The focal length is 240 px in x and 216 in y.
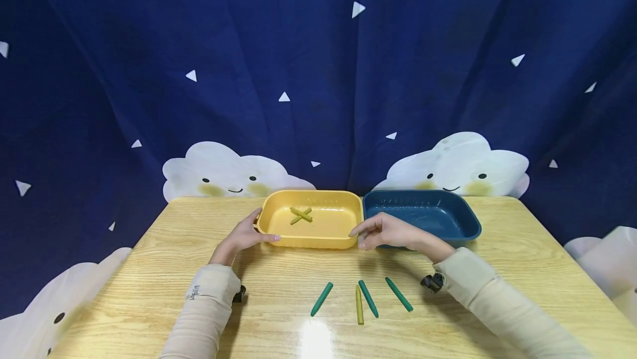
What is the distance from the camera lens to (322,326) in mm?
420

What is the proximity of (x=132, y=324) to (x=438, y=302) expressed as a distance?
0.567m

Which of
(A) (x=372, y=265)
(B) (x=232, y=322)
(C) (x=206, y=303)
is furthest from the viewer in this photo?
(A) (x=372, y=265)

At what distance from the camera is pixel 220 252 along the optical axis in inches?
17.00

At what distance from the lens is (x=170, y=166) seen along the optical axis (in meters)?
0.636

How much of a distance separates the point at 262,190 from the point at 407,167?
40.2 centimetres

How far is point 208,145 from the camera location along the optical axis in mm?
575

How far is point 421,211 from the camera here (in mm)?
618

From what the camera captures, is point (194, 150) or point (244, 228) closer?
point (244, 228)

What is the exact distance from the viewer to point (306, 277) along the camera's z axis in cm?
49.9

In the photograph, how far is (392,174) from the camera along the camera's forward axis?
2.040 feet

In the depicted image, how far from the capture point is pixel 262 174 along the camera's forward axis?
0.646m

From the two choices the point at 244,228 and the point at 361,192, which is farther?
the point at 361,192

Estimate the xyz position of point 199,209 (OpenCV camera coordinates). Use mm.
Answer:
(-336, 98, 686)

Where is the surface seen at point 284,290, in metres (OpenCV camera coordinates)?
(-0.062, 0.249, 0.480)

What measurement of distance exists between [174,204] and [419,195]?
2.288 feet

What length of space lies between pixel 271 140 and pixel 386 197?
33.4 cm

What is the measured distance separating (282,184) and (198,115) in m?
0.280

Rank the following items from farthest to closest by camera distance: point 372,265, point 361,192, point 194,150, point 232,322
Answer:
point 361,192 > point 194,150 > point 372,265 > point 232,322

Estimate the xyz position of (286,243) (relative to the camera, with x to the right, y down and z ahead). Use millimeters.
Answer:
(-66, 164, 547)

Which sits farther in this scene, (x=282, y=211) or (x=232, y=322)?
(x=282, y=211)

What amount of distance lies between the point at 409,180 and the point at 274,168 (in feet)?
1.172

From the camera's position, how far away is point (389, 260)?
1.698ft
